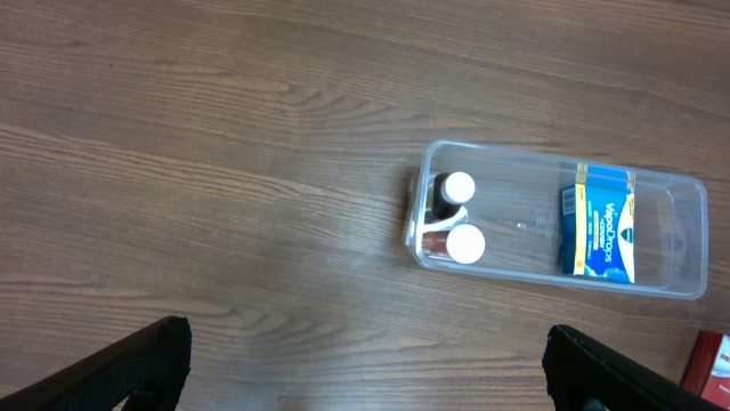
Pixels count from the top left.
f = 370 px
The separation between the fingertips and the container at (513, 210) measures four hundred thirty-five millimetres.
